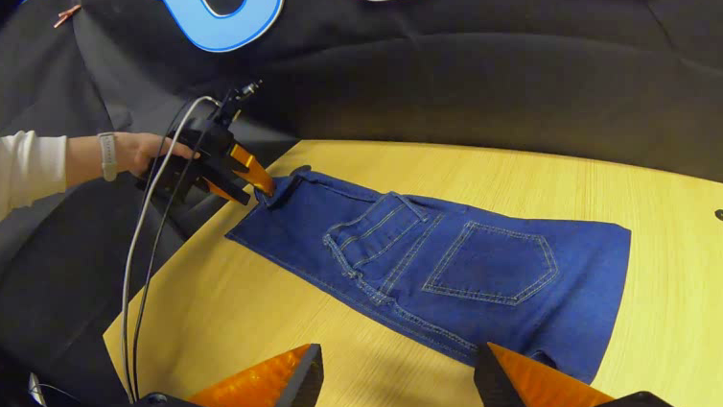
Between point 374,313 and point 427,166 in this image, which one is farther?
point 427,166

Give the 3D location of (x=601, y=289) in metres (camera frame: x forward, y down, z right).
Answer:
(0.224, 0.094, 0.237)

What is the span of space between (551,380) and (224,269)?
520 millimetres

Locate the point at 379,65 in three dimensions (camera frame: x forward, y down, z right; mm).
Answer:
(431, -242, 23)

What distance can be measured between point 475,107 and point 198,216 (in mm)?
796

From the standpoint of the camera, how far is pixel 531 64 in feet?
0.999

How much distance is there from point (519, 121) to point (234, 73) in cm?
58.1

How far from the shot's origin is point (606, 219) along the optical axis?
29.8 centimetres

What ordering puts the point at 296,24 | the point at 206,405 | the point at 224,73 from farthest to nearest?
the point at 224,73 → the point at 296,24 → the point at 206,405

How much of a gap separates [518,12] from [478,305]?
1.231 ft

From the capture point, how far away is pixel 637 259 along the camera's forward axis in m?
0.239

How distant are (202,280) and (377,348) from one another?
36.5cm

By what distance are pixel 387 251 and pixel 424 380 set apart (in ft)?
0.610

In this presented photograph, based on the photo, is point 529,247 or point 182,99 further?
point 182,99

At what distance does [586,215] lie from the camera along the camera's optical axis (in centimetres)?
31.7

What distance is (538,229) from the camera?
0.312 metres

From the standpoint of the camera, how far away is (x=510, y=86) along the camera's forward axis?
35.1cm

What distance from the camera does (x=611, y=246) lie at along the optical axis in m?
0.253

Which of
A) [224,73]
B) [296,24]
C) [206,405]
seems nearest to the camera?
[206,405]

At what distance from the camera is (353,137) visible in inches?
25.26

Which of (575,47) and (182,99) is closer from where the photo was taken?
(575,47)

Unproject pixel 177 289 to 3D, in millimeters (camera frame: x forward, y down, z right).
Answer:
(497, 180, -361)

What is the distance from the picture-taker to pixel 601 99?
0.282 meters
